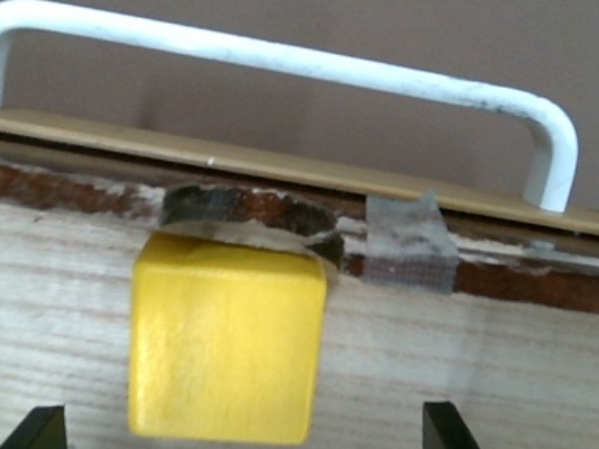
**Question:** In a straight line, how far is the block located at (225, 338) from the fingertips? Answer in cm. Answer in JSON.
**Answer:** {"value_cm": 2.8}

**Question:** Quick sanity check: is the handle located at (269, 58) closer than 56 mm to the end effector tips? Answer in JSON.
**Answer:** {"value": false}

